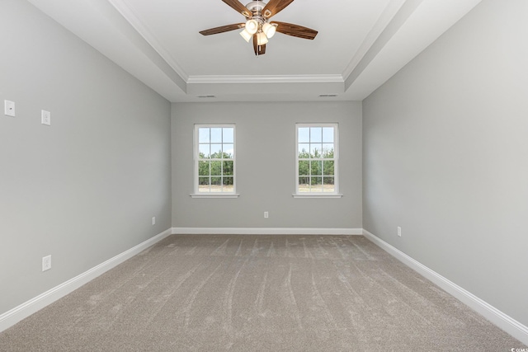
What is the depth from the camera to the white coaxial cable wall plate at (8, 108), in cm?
210.9
